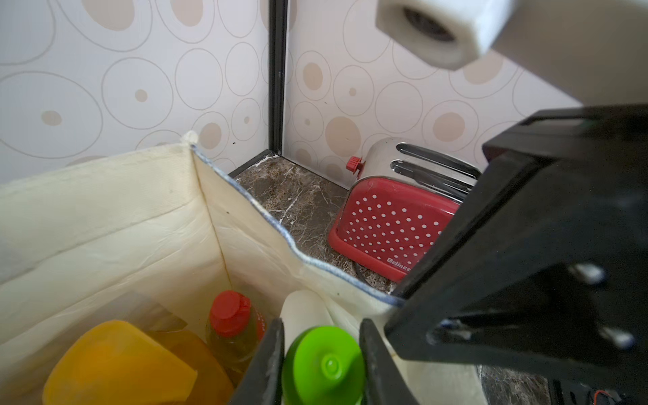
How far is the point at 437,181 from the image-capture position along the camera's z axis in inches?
13.16

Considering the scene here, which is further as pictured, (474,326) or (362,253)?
(362,253)

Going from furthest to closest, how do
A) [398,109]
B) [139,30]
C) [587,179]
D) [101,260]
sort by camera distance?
[398,109] > [139,30] > [101,260] > [587,179]

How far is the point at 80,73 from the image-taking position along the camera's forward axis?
0.972 feet

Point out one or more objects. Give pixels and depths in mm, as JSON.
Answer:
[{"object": "green-capped bottle", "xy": [324, 362], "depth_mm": 67}]

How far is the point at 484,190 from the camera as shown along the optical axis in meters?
0.09

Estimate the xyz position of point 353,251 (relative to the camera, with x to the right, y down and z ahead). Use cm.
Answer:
(6.3, 9.0, 43.8)

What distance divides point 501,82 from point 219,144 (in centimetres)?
58.8

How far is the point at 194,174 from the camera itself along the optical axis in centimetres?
15.4

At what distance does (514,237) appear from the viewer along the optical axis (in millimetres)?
66

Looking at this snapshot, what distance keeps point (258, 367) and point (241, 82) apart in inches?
22.66

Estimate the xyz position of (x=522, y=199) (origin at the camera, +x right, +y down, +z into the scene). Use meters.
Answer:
(0.063, -0.001, 0.071)

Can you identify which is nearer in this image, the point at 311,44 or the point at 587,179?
the point at 587,179

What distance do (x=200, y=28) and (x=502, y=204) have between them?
20.09 inches

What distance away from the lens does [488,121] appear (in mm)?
437

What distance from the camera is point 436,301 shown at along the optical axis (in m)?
0.08

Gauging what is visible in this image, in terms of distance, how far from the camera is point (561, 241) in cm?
5.8

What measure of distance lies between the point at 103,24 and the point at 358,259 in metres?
0.50
